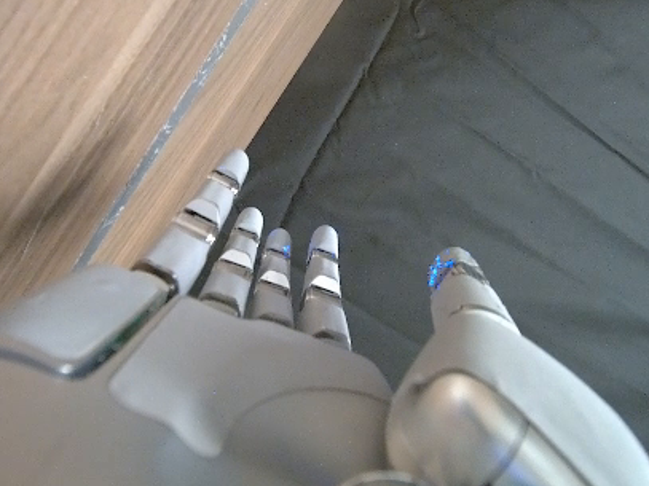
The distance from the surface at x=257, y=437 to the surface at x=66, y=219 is 191 mm.
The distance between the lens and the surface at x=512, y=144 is 534 mm.
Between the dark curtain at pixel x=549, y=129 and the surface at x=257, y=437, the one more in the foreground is the surface at x=257, y=437.
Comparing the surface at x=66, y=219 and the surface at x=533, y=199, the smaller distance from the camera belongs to the surface at x=66, y=219.
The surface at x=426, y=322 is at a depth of 547 mm.
